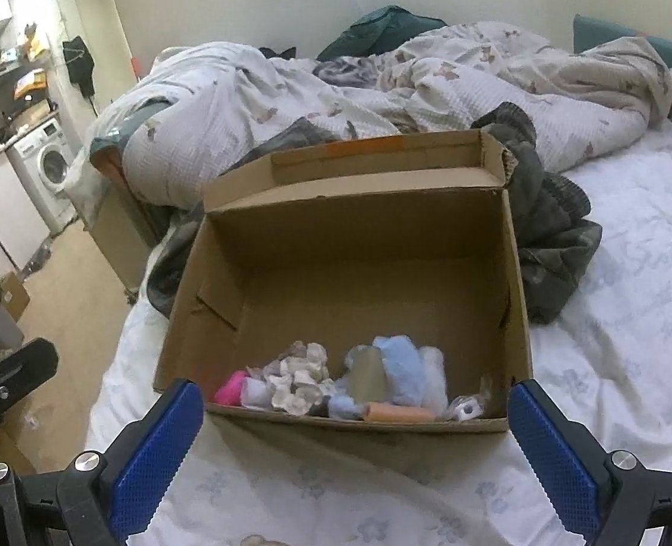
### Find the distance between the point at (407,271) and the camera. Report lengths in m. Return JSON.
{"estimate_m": 0.375}

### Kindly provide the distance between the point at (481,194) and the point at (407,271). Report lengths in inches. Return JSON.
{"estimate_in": 4.8}

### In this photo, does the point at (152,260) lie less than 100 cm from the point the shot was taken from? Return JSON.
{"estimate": true}

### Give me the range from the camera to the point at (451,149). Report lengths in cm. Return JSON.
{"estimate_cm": 43.1}

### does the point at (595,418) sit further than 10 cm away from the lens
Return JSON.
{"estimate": true}

